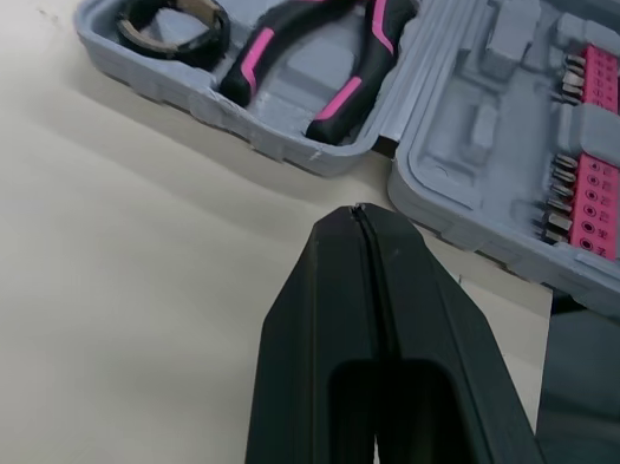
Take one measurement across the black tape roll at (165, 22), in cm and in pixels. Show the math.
True size ≈ 4.2 cm
Endpoints: (118, 12), (228, 36)
Apparent size = √((228 - 118)² + (36 - 12)²) = 113 px
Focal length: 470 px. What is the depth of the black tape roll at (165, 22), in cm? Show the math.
Distance = focal length × true size / apparent size = 470 × 4.2 / 113 = 17.5 cm
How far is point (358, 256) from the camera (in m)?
0.072
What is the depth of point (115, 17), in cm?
18.1
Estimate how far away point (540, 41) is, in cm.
23.7
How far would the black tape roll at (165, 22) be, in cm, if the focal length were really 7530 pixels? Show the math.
Distance = focal length × true size / apparent size = 7530 × 4.2 / 113 = 279.9 cm
